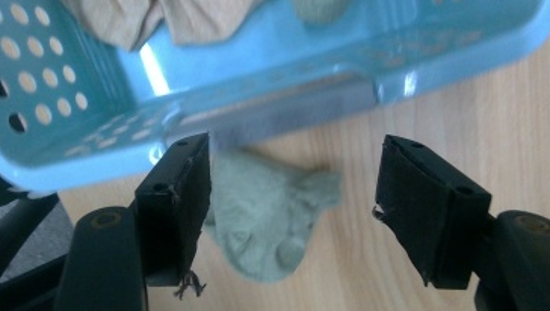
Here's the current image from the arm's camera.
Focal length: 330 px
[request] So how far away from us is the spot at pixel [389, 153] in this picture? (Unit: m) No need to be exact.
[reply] Depth: 0.10 metres.
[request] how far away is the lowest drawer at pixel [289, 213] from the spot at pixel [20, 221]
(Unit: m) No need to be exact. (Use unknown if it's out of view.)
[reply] unknown
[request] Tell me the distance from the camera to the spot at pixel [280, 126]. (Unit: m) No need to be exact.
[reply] I'd estimate 0.12 metres.
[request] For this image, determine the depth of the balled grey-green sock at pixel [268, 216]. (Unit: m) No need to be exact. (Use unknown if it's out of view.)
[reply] Approximately 0.20 metres.
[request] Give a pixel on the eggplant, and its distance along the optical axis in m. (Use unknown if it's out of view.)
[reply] unknown
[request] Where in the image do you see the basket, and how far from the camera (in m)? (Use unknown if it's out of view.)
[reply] [92, 123], 0.17 metres
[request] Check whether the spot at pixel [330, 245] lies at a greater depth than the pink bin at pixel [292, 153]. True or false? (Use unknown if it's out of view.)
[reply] unknown
